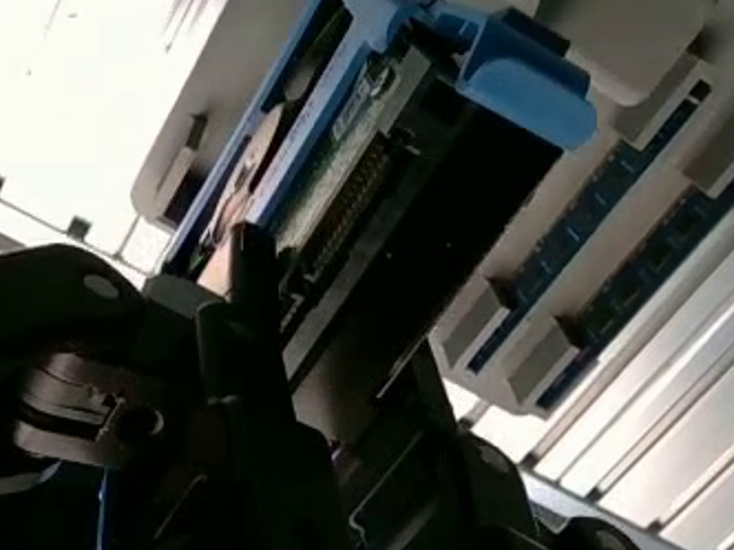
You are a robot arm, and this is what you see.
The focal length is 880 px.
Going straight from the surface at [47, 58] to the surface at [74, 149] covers 4 cm.
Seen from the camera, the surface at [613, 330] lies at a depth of 37 cm.
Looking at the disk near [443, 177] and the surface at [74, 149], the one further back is the surface at [74, 149].
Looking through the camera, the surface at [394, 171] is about 13 cm away.
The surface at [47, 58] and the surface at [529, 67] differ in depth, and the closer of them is the surface at [529, 67].
